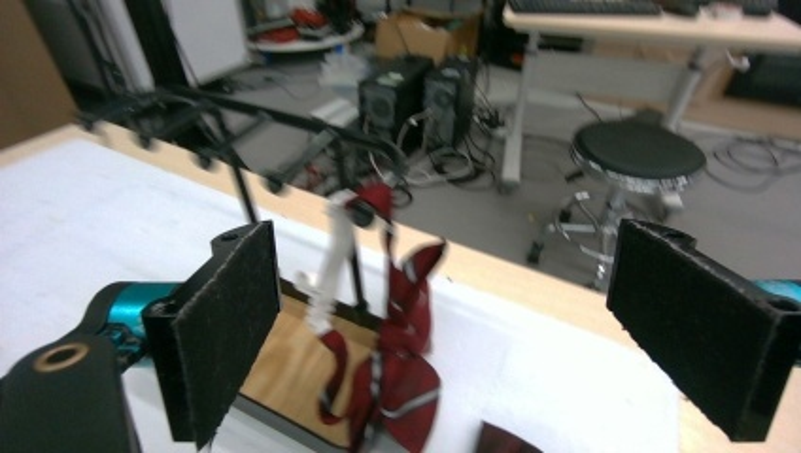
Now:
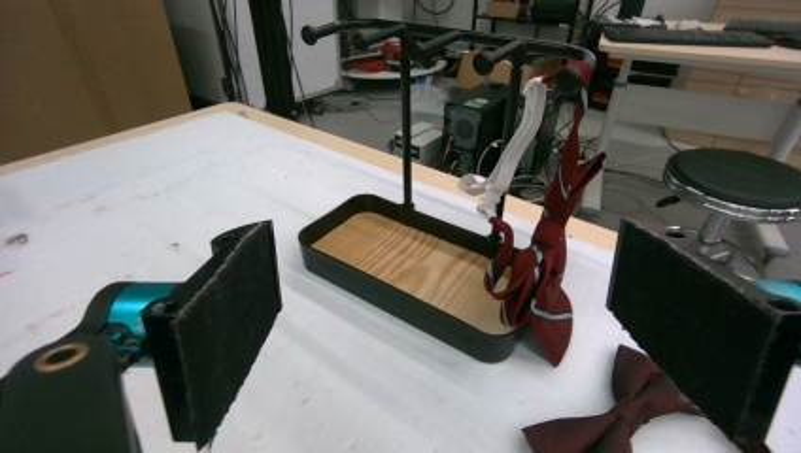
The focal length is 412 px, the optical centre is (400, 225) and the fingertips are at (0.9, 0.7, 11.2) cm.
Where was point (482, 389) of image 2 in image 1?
out of view
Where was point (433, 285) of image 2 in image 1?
[294, 372]
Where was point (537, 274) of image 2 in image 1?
[375, 390]
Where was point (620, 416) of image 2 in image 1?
out of view
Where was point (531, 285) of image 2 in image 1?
[369, 402]
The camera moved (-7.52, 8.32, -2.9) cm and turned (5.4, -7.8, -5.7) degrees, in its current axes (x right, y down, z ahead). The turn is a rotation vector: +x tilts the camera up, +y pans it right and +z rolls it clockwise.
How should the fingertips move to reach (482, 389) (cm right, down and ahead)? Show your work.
Same point in image 1: out of view, so can't triangulate
Estimated depth ≈ 26.5 cm
Right of the camera = (x - centre x) · depth / focal length = (482 - 400) · 26.5 / 412 = 5.3 cm
Down from the camera = (y - centre y) · depth / focal length = (389 - 225) · 26.5 / 412 = 10.5 cm
From the fingertips = (right, down, depth) - fingertips = (5.3, 10.5, 26.5) - (0.9, 0.7, 11.2) = (4.4, 9.8, 15.3) cm
If I closed now, would that point be between the fingertips? no
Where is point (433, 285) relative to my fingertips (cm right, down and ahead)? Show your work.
Same point in image 1: (294, 372)
Lens distortion: small
With the camera's turn undone = (294, 372) rotated by (-5.4, 7.8, 5.7) degrees = (333, 404)
Parallax in y = 404 - 285 = 119 px
Pixels from centre = 404 - 225 = 179 px
Depth = (focal length · move down - pixels from centre · move ahead) / parallax = (412 · 8.32 - 179 · (-2.9)) / 119 = (3427.84 - (-519.1)) / 119 = 3946.94 / 119 = 33.2 cm
Right of the camera = (x - centre x) · depth / focal length = (433 - 400) · 33.2 / 412 = 2.7 cm
Down from the camera = (y - centre y) · depth / focal length = (285 - 225) · 33.2 / 412 = 4.8 cm
From the fingertips = (right, down, depth) - fingertips = (2.7, 4.8, 33.2) - (0.9, 0.7, 11.2) = (1.8, 4.1, 22.0) cm
If I closed now, would that point be between the fingertips? no
